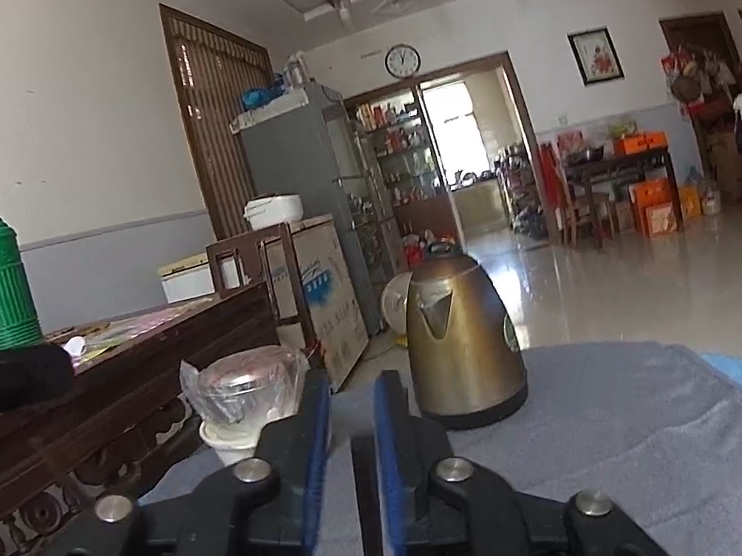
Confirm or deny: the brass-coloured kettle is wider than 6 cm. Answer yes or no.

Yes.

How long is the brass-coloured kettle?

23.9 cm.

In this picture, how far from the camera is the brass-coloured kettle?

53.9 cm.

